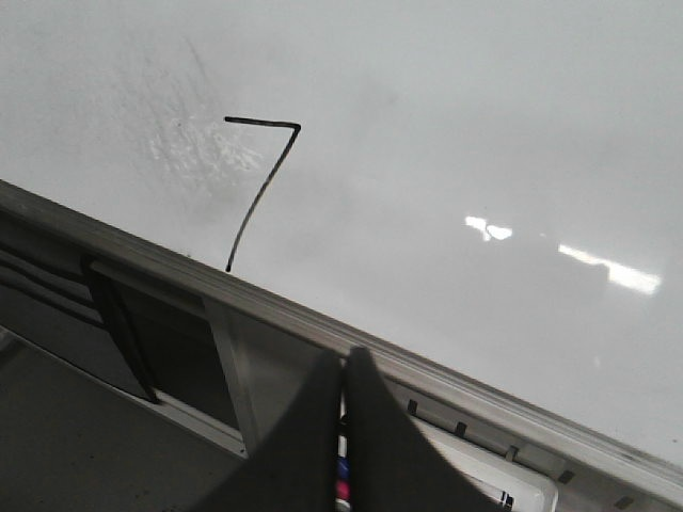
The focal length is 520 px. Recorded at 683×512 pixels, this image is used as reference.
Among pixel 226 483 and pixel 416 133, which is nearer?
pixel 226 483

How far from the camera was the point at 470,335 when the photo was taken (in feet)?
0.954

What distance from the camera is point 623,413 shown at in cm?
26.8

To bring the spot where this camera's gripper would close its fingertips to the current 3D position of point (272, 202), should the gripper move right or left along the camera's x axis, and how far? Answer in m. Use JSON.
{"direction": "left", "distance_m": 0.046}

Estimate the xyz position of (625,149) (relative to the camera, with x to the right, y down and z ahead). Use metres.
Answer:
(0.137, -0.047, 0.258)

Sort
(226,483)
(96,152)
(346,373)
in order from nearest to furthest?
1. (226,483)
2. (346,373)
3. (96,152)

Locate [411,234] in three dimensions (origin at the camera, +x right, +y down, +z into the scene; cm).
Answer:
(3.7, -0.6, 29.7)

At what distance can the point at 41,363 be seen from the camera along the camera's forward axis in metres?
1.267

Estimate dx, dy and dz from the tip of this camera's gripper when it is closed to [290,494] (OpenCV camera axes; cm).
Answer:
(-0.7, -0.2, -5.4)

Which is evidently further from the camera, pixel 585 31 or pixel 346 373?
pixel 585 31

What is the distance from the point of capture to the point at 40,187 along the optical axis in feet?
1.261

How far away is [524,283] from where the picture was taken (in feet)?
0.915

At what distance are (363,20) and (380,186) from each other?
0.093m

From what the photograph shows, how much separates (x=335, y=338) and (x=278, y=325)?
38 mm

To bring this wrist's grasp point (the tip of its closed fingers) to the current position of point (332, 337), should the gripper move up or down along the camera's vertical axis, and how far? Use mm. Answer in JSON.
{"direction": "down", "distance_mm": 24}

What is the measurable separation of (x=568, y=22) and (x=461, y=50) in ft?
0.172

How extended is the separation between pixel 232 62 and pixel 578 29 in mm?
198

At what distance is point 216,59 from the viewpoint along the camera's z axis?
33.1cm

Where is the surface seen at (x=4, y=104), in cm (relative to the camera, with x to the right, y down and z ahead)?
(-25.1, -10.4, 38.8)

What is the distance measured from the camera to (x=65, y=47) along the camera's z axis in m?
0.367

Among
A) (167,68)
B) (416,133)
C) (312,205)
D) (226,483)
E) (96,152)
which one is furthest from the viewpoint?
(96,152)

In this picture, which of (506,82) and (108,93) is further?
(108,93)

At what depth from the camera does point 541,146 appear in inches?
10.64

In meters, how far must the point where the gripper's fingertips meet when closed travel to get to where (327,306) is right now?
0.202

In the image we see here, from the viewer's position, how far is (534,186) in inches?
10.75

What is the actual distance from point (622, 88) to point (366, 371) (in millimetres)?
227

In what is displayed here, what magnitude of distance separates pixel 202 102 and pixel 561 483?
1.211ft
